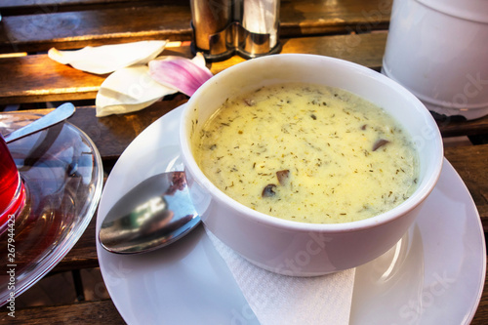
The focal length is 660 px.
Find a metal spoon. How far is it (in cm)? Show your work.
Pixel: (149, 216)
Opposite edges: (101, 245), (187, 192)
Size in pixels = sqrt((187 - 101)^2 + (245 - 192)^2) = 101 px
True size ≈ 5.1 cm
Distance = focal length * true size / size in pixels = 660 * 5.1 / 101 = 33.3 cm
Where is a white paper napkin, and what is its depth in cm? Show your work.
Pixel: (291, 293)
Opposite edges: (209, 236), (349, 310)
Size in pixels = sqrt((349 - 209)^2 + (310 - 236)^2) = 158 px
True size ≈ 7.4 cm
Distance = focal length * true size / size in pixels = 660 * 7.4 / 158 = 30.9 cm
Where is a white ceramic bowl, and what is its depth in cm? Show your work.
Pixel: (297, 235)
Opposite edges: (189, 184), (441, 155)
Size in pixels = sqrt((441 - 189)^2 + (184 - 155)^2) = 254 px
True size ≈ 11.4 cm
Distance = focal length * true size / size in pixels = 660 * 11.4 / 254 = 29.6 cm
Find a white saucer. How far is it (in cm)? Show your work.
Pixel: (217, 298)
Opposite edges: (97, 242), (483, 271)
Size in pixels = sqrt((483 - 97)^2 + (271 - 242)^2) = 387 px
True size ≈ 18.4 cm
Distance = focal length * true size / size in pixels = 660 * 18.4 / 387 = 31.4 cm
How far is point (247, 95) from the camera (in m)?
0.377
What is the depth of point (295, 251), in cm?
28.7
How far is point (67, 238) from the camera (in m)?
0.336
